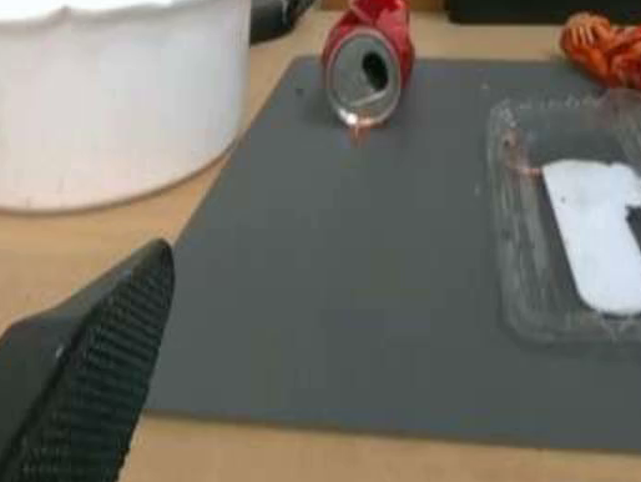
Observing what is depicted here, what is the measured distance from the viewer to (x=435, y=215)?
34.2 centimetres

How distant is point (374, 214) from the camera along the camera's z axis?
350mm

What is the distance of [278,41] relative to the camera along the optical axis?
66.4 centimetres

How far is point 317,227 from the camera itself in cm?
34.2

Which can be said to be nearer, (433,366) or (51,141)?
(433,366)

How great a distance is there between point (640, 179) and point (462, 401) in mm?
170

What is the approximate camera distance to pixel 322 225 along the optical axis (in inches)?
13.54

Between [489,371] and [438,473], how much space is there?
49 millimetres

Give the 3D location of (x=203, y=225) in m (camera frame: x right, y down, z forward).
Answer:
(-0.066, -0.008, 0.353)

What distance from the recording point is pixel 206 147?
0.403 meters

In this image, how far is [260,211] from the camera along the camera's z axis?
0.361 meters

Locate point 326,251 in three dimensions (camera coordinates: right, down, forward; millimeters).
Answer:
(4, 4, 324)

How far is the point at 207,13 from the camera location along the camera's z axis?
1.162 ft

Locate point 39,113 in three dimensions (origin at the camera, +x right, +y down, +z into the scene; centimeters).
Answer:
(-15.4, -5.4, 34.2)

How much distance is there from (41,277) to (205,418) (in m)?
0.139

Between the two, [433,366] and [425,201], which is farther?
[425,201]

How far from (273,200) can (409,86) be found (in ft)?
0.636

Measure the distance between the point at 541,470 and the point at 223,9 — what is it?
0.265 meters

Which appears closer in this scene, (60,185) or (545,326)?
(545,326)

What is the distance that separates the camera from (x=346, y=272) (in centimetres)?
30.6

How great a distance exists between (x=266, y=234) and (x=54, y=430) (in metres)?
0.257
